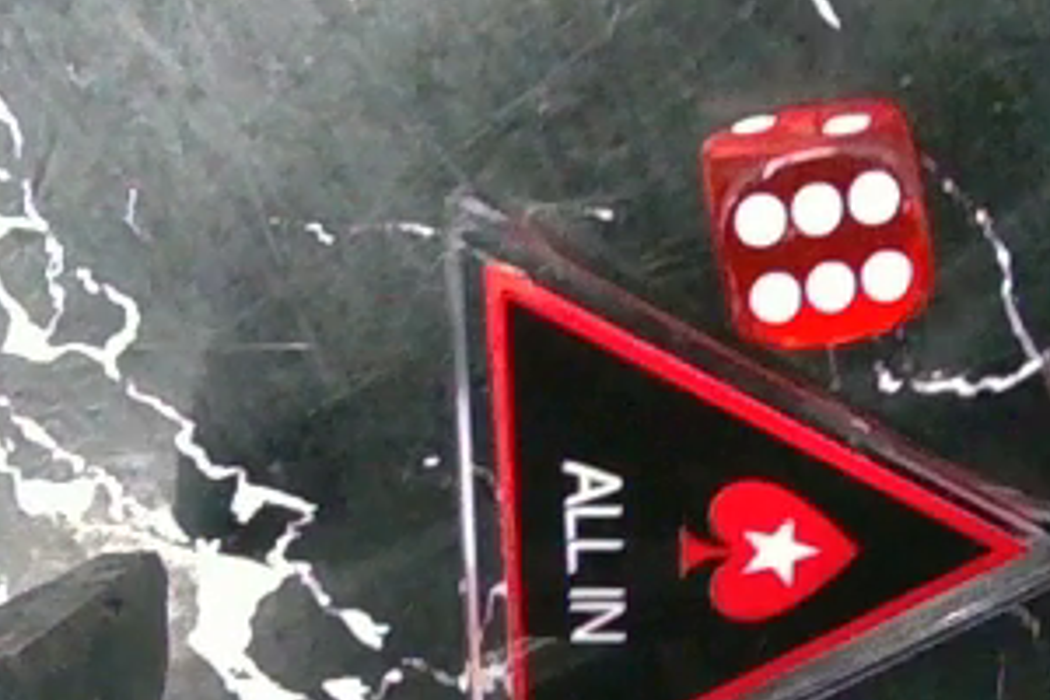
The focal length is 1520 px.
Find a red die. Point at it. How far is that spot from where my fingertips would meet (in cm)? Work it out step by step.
Where the fingertips would meet: at (602, 601), depth ~ 14.9 cm
Red die: at (813, 169), depth ~ 12.4 cm
Ahead = object depth - fingertip depth = 12.4 - 14.9 = -2.5 cm
Right of the fingertips ~ 1.8 cm
Down from the fingertips ~ -3.8 cm
Total distance = sqrt(ahead**2 + right**2 + down**2) = sqrt((-2.5)**2 + 1.8**2 + (-3.8)**2) = 4.9 cm
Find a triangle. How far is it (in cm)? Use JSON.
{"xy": [733, 547], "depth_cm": 14.8}
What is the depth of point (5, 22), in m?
0.138
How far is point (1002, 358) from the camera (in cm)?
14.7
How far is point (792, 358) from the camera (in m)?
0.147
